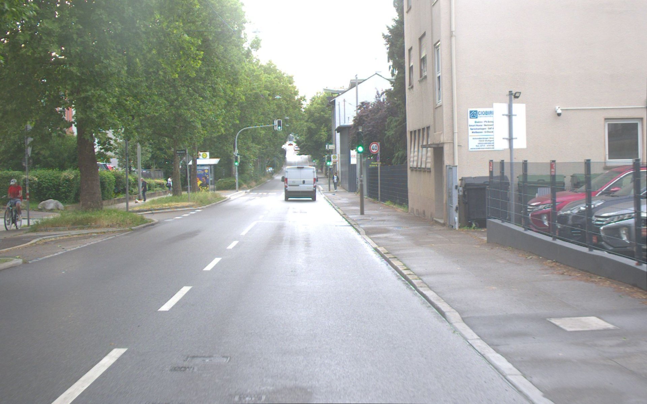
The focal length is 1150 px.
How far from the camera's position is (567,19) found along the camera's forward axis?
1296 inches

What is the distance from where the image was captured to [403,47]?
4786cm

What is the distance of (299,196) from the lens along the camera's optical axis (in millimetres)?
73956

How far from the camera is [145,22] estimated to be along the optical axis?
125 feet

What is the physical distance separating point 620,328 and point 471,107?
21.9 m

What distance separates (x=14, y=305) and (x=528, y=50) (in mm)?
21998

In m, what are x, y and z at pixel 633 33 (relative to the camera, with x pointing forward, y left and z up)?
(32.98, -8.91, 4.68)

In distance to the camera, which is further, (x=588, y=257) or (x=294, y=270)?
(x=294, y=270)

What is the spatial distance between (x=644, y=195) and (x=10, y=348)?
26.0ft

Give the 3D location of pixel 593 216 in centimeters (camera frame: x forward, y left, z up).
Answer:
(1702, -401, -28)

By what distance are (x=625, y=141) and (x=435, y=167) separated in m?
6.19

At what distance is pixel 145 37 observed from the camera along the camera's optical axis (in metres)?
37.4

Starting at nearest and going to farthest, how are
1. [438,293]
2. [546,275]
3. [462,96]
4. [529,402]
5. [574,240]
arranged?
[529,402] → [438,293] → [546,275] → [574,240] → [462,96]

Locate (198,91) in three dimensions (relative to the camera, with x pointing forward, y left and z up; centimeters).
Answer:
(5997, 635, 553)

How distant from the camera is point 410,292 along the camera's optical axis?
52.8ft

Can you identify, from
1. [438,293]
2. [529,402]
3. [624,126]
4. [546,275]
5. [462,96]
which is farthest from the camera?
[624,126]

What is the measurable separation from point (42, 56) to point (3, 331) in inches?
830

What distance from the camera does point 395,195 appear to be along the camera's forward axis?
192 ft

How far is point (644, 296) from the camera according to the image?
13.6 metres

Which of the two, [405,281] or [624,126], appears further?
[624,126]

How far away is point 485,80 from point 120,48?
11060mm

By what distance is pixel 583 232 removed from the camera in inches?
696

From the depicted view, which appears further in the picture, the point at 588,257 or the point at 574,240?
the point at 574,240
